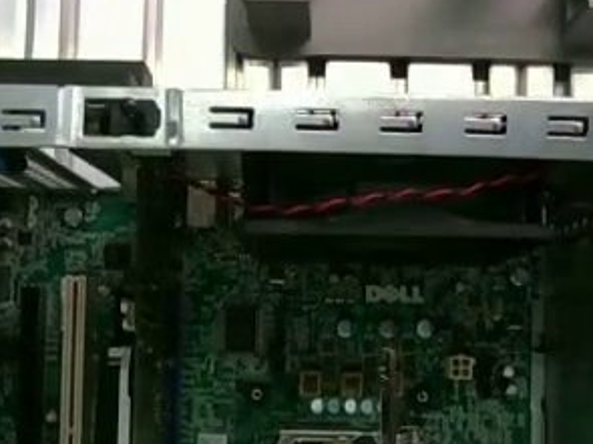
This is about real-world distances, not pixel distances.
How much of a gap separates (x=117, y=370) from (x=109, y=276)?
0.273ft

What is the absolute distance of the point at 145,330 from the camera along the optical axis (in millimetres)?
298

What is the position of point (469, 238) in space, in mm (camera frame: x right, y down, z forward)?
(49, 5, 224)

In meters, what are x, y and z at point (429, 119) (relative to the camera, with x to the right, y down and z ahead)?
(0.035, -0.026, 0.210)

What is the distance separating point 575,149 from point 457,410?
0.178m

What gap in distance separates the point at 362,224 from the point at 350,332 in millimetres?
145

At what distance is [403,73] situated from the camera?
395mm

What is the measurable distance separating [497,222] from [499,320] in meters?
0.148

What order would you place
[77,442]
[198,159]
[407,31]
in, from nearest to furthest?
[198,159] < [77,442] < [407,31]

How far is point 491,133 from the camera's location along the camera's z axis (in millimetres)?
210

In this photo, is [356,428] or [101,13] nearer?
[356,428]

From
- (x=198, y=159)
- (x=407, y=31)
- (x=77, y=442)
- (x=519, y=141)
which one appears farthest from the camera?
(x=407, y=31)

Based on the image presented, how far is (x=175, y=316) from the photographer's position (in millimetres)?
346

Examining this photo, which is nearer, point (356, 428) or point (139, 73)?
point (139, 73)

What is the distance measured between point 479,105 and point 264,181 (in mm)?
62

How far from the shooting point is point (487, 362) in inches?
14.00

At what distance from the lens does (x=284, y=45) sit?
1.268 feet

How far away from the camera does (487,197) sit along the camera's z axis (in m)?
0.222

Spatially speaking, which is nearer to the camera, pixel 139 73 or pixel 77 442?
pixel 139 73

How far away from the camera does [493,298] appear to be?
1.181 feet

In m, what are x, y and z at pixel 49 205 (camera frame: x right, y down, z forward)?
(-0.112, -0.007, 0.371)

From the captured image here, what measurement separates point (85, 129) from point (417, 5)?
222 mm

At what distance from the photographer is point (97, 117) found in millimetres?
212
